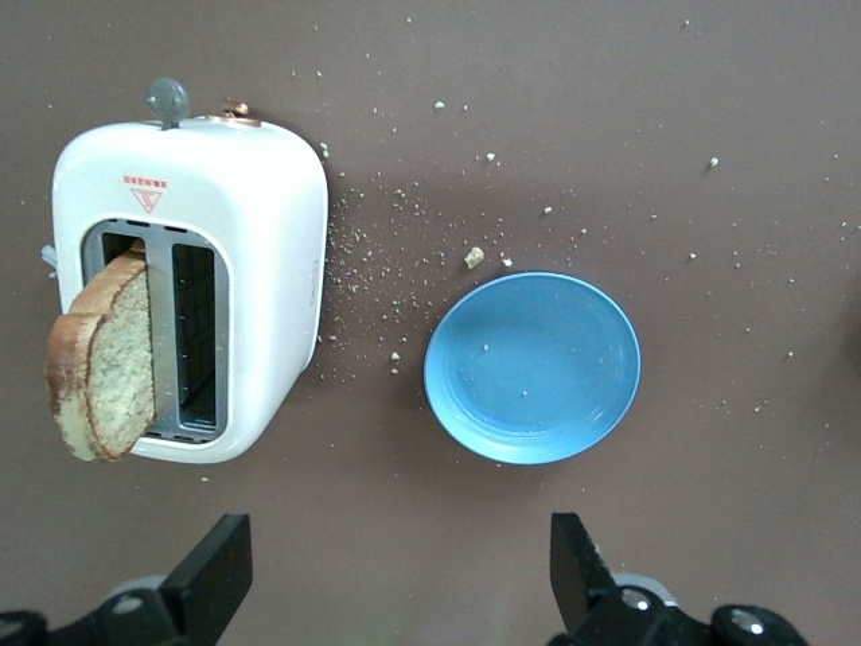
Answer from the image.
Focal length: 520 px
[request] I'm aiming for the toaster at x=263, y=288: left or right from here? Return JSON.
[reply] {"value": "left"}
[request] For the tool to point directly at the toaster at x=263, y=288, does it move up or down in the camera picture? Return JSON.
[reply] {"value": "up"}
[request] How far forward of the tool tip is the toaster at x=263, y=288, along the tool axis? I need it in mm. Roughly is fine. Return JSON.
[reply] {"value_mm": 161}
